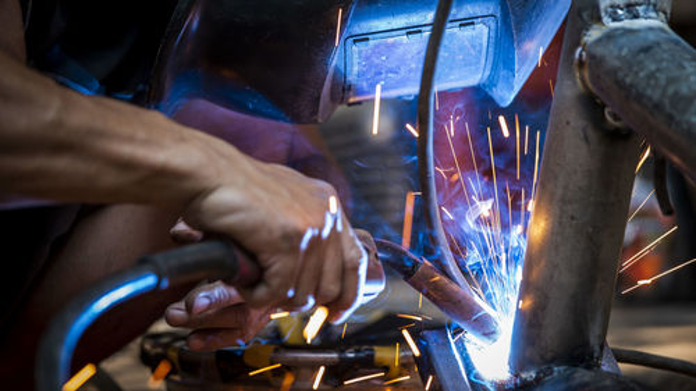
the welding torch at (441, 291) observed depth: 505 mm
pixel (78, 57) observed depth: 629 mm
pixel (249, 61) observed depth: 580 mm
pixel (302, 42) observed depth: 566 mm
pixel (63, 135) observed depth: 381 mm
